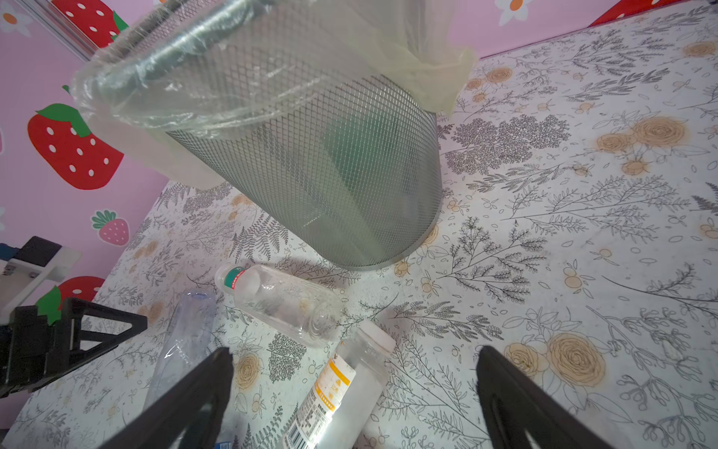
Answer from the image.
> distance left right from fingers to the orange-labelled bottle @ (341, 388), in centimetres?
1.3 centimetres left
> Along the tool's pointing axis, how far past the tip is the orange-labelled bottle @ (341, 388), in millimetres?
78 millimetres
